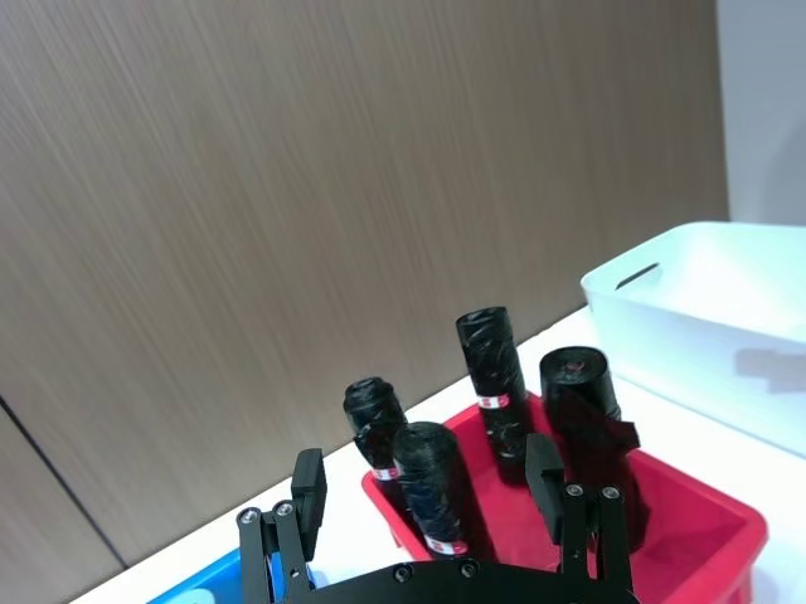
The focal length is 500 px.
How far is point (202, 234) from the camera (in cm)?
49.1
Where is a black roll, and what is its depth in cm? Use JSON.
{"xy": [435, 478], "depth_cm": 28.7}
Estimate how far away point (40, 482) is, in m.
0.471
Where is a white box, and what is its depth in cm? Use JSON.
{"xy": [681, 317], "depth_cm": 42.8}
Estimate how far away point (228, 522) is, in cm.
54.1
